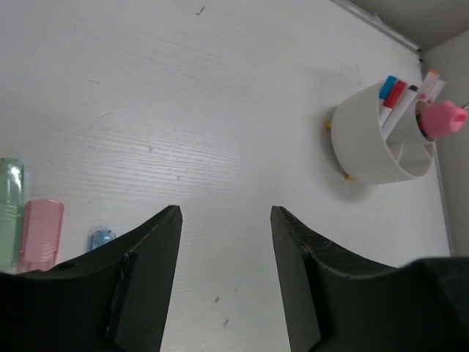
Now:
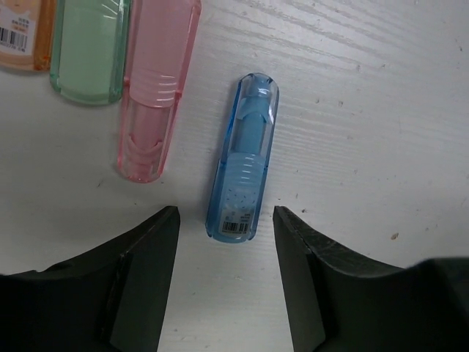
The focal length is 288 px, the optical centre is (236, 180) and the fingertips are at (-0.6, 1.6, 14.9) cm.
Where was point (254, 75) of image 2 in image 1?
[100, 231]
